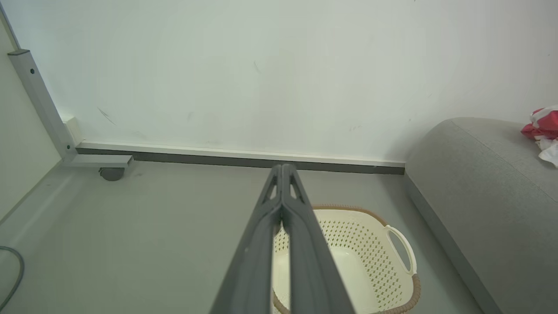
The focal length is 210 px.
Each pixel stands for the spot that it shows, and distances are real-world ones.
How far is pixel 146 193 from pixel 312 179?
54.7 centimetres

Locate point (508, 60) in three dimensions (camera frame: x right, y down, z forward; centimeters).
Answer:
(73.5, -34.4, 62.8)

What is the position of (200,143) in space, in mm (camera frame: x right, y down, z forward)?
(-263, -82, 709)

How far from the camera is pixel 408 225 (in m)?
0.677

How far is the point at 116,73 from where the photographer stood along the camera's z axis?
554mm

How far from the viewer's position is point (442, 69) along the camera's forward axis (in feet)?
2.071

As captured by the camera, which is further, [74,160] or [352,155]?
[352,155]

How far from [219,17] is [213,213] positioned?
0.513 m

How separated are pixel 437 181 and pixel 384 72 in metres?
0.353

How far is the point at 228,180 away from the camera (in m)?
0.724

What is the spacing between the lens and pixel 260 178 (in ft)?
2.478

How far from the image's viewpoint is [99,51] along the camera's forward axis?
1.701ft

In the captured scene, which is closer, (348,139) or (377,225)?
(377,225)

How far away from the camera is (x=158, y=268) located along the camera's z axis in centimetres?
47.3

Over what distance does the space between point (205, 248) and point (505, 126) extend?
2.825 ft

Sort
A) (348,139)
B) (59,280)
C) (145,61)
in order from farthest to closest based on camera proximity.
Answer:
(348,139), (145,61), (59,280)

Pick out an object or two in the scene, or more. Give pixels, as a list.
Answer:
- slanted metal post (39, 100)

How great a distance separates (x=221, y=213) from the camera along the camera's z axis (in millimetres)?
618
